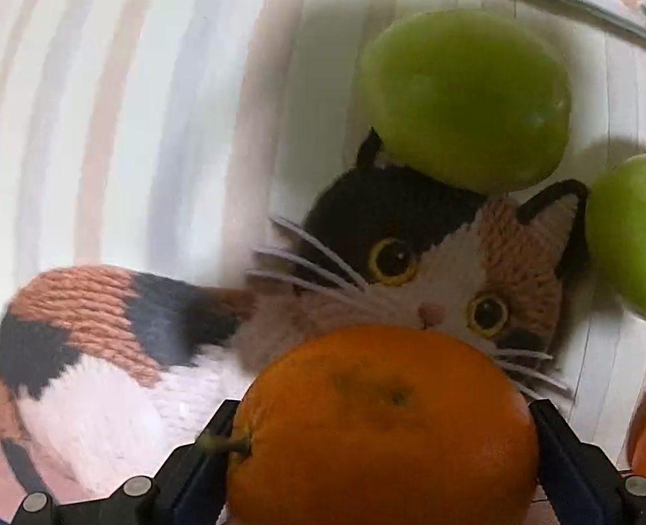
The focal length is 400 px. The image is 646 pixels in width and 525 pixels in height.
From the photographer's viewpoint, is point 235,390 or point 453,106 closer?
point 453,106

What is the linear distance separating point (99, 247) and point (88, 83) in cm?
6.6

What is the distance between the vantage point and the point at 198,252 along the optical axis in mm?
130

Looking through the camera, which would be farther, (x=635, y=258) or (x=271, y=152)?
(x=271, y=152)

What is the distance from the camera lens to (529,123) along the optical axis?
8.5 cm

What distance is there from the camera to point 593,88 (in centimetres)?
12.0

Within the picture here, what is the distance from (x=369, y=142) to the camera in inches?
4.95

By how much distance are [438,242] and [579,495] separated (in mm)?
88

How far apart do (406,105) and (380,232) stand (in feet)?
0.152

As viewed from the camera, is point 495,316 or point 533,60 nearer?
point 533,60

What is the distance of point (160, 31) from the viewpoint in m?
0.126

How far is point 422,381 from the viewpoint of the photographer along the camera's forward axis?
0.248 ft

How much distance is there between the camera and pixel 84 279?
13.2 centimetres

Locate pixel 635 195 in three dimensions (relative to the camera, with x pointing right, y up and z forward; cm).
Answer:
(8.8, 2.2, 8.8)

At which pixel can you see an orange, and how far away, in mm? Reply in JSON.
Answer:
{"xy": [382, 457], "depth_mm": 65}

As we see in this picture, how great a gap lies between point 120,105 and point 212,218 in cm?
6.0

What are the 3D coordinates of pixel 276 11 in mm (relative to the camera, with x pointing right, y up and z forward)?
(-20, 91, 124)

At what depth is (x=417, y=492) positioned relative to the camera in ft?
0.204
